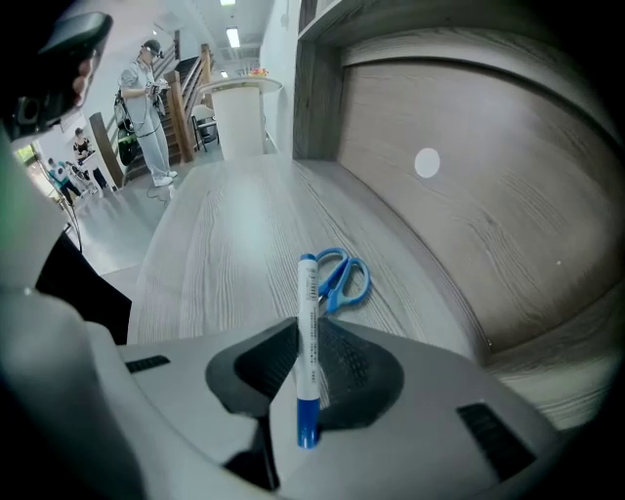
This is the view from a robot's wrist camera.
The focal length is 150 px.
Query: What is the depth value of pixel <383, 164>, in centimetres?
Result: Approximately 26.9 cm
Query: What is the depth value of pixel <341, 182>, in centimetres?
Result: Approximately 33.0 cm
Query: What is the depth value of pixel <295, 277>, in centimetres?
Result: Approximately 16.9 cm
Query: What is the depth value of pixel <238, 321>, in centimetres?
Result: Approximately 13.1 cm
Query: What is the depth value of pixel <228, 193>, in centimetres?
Result: Approximately 27.4 cm
Query: What is the depth value of pixel <207, 142>, in centimetres?
Result: Approximately 226.7 cm
